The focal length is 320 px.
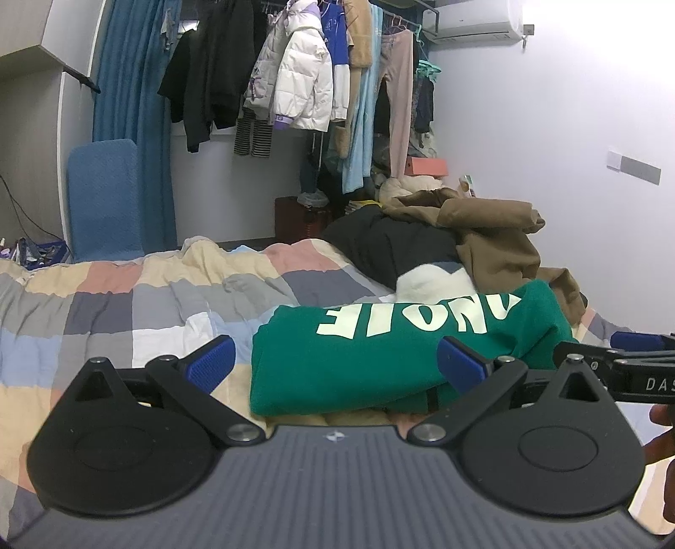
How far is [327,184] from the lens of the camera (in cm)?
251.0

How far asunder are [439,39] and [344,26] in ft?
4.565

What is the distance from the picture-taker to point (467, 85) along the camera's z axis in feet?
6.886

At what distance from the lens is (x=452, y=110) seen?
7.472 feet

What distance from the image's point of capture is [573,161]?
1.526 m

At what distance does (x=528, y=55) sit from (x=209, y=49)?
2083mm

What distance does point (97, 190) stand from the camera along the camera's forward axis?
3.953 feet

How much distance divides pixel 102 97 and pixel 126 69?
274mm

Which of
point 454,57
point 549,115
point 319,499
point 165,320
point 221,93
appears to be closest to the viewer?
point 319,499

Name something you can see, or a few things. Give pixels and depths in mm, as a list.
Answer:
- checked quilt (126, 304): 556 mm
- rail (402, 17): 2047 mm
- black garment (392, 245): 787 mm

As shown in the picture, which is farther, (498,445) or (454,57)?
(454,57)

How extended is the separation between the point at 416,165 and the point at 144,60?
2.212 m

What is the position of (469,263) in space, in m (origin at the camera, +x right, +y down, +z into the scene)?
(0.312, -0.005, 0.709)

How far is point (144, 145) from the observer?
1861 millimetres

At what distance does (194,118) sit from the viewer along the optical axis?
135.8 cm

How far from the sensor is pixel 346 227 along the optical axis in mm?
1012

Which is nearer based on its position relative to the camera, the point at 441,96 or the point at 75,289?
the point at 75,289

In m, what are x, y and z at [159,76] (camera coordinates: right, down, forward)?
(-1.326, -1.407, 1.782)
